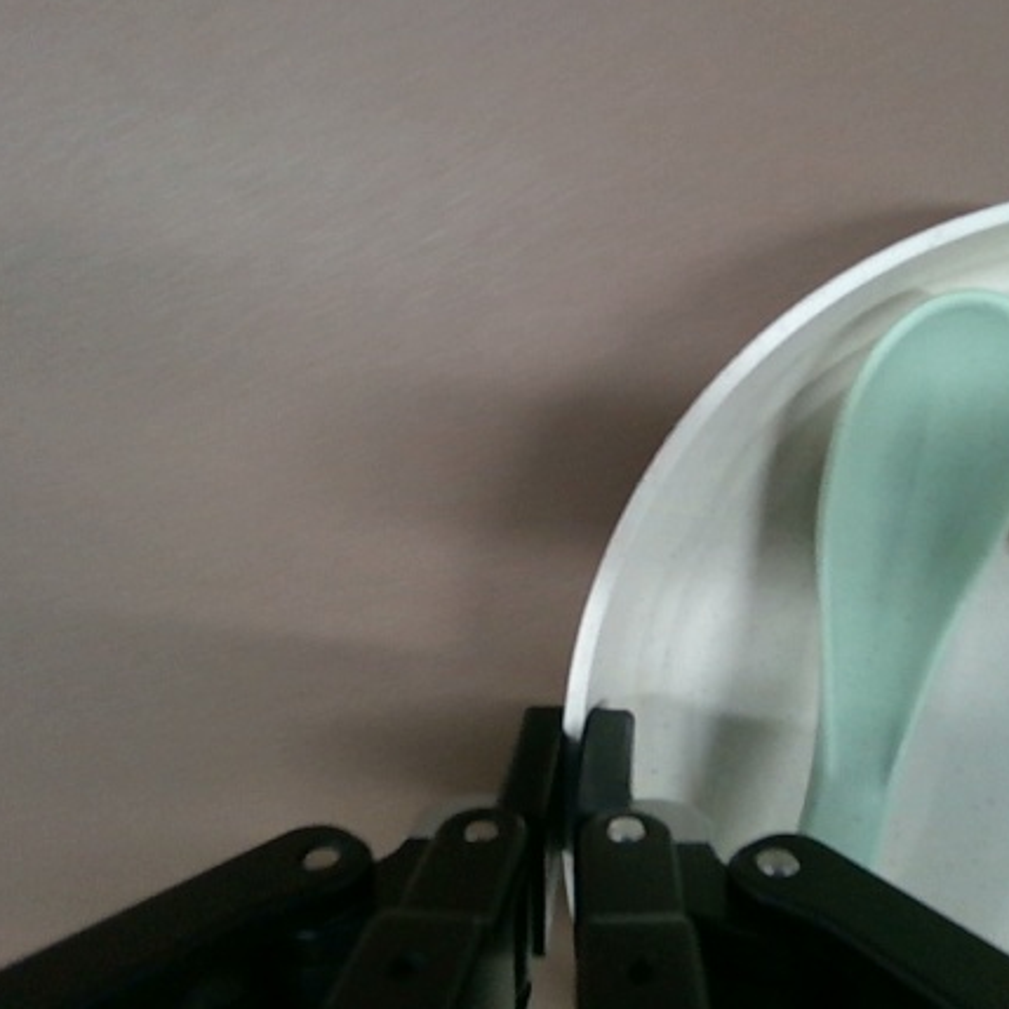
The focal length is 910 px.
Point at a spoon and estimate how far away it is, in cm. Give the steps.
Pixel: (946, 419)
Edges: (816, 736), (1000, 295)
Apparent size = sqrt((1000 - 816)^2 + (736 - 295)^2) = 478 px
Physical size ≈ 8.2 cm
Depth = focal length * physical size / apparent size = 910 * 8.2 / 478 = 15.6 cm
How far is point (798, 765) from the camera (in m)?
0.170
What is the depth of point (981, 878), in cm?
17.5
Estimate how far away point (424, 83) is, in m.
0.168
